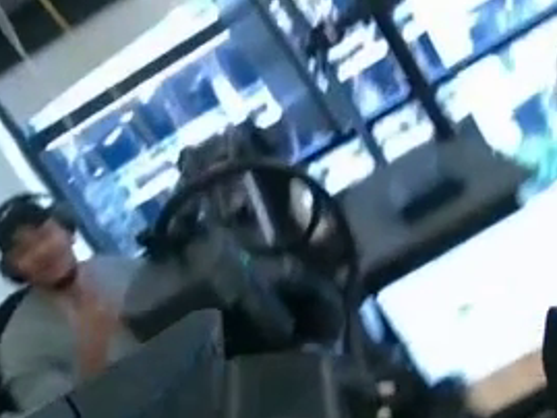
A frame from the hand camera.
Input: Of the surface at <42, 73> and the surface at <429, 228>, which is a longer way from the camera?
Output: The surface at <42, 73> is more distant.
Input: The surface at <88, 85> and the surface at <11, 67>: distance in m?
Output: Straight line: 0.41 meters.
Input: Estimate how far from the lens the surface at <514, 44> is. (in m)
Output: Its depth is about 3.62 meters.
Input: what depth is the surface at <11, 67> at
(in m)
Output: Close to 3.71 meters.
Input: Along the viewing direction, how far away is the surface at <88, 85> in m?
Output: Roughly 3.74 meters from the viewpoint.
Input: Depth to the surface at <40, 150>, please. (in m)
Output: Roughly 3.81 meters from the viewpoint.
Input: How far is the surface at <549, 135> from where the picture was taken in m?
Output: Around 3.69 meters.
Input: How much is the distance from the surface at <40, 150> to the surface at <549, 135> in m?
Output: approx 2.84 meters
